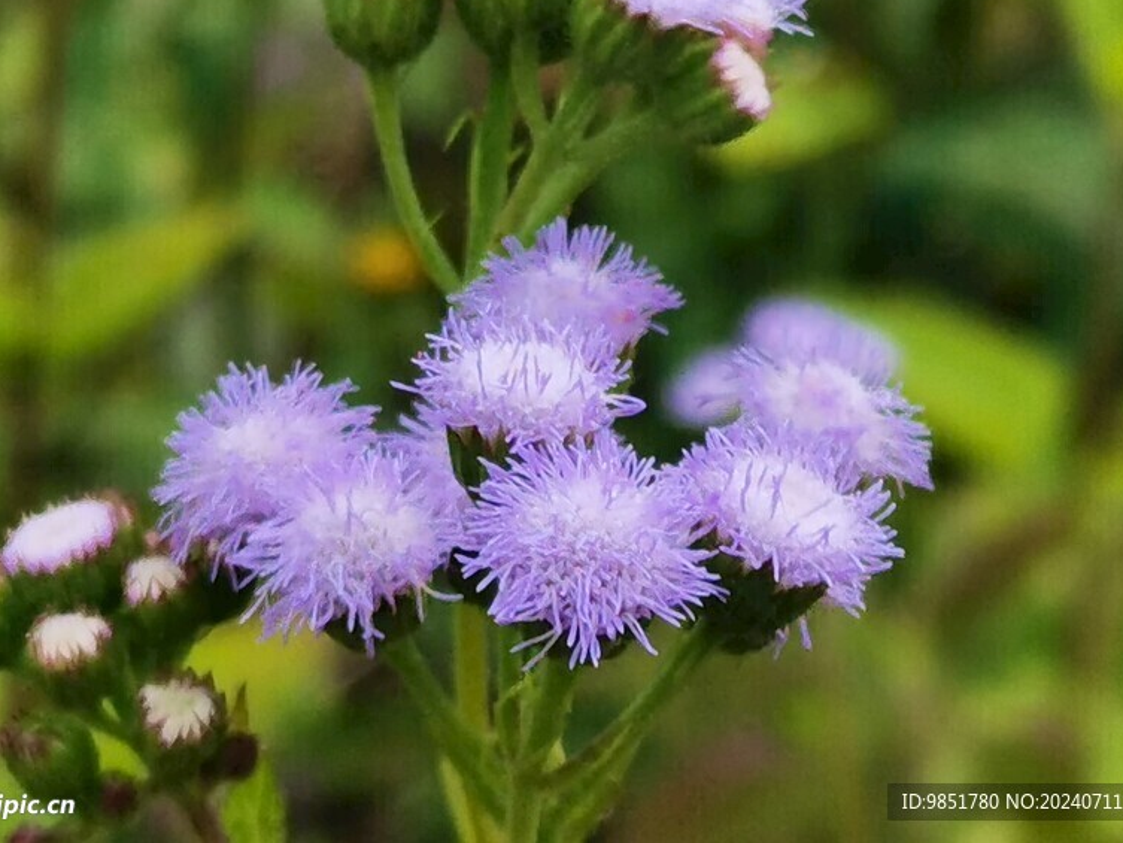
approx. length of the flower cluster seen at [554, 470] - 1.0 inches.
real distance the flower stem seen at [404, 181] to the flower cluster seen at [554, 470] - 0.6 inches.
